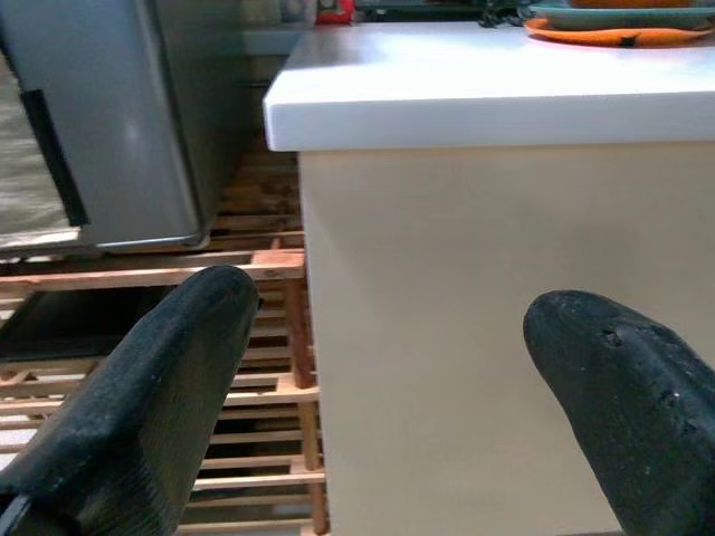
(1) Where along the depth axis is the spot at pixel (403, 250), counting from the camera in cm?
Solution: Approximately 39.8 cm.
(2) Where along the depth axis is the spot at pixel (77, 91), counting from the camera in cm?
Solution: Approximately 36.8 cm.
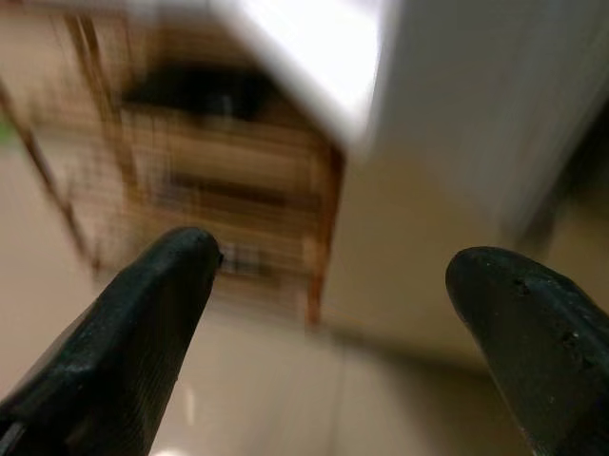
(3) Where along the depth axis is the spot at pixel (141, 161), counting from the camera in cm?
Solution: Approximately 85.1 cm.
(4) Where along the depth axis is the spot at pixel (95, 166), counting from the camera in cm?
Solution: Approximately 90.8 cm.
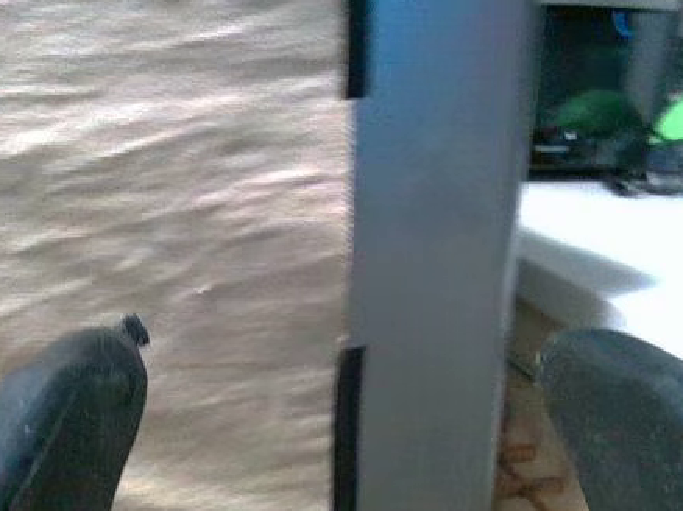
(5) Where along the depth axis is the spot at pixel (139, 371), counting from the camera in cm?
Solution: Approximately 9.3 cm.
(6) Where along the depth axis is the spot at pixel (565, 187), counting from the camera in cm?
Solution: Approximately 92.5 cm.
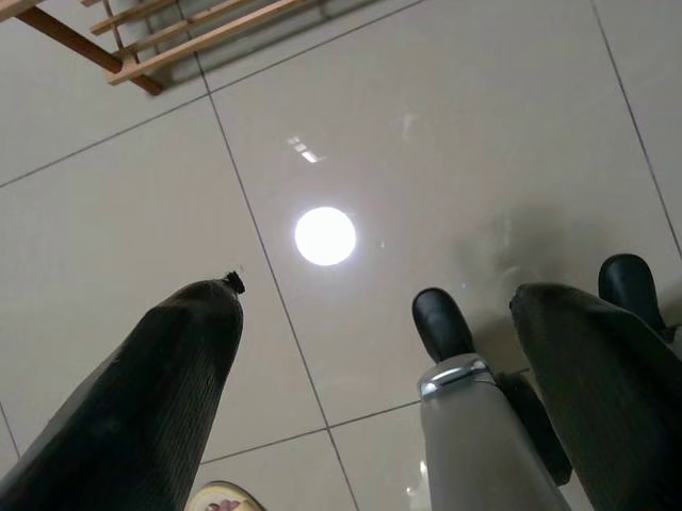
(7) Where along the depth axis is the spot at pixel (647, 363), counting from the camera in cm?
Solution: Approximately 6.3 cm.
(8) Where along the depth axis is the spot at pixel (345, 155), counting from the camera in cm?
Solution: Approximately 68.4 cm.
